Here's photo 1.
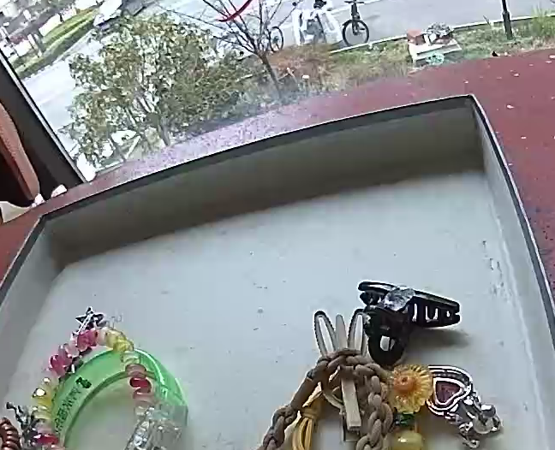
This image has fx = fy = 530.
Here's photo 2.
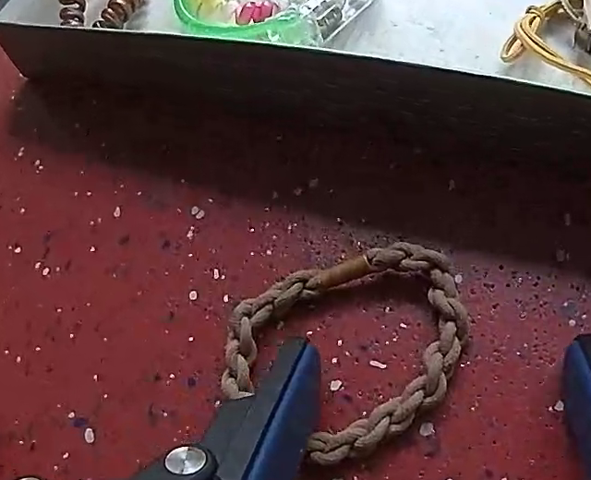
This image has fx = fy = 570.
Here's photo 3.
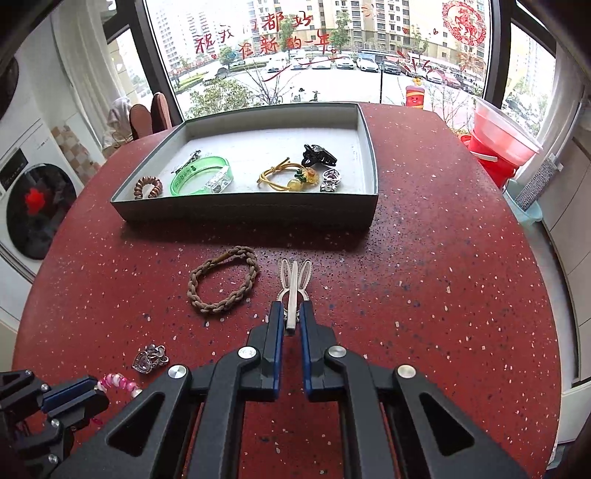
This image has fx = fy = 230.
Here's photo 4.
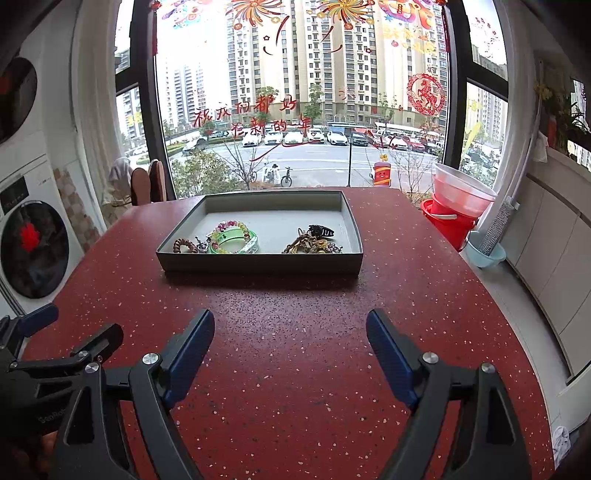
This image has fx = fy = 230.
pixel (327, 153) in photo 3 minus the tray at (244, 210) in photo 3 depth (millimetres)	35
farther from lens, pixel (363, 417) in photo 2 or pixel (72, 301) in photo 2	pixel (72, 301) in photo 2
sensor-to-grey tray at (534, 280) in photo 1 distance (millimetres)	169
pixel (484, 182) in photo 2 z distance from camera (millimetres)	145
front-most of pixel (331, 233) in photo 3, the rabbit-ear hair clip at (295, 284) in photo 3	rabbit-ear hair clip at (295, 284) in photo 3
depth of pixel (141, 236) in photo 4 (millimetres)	411
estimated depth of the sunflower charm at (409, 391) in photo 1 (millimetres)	169
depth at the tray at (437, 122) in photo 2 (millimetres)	137
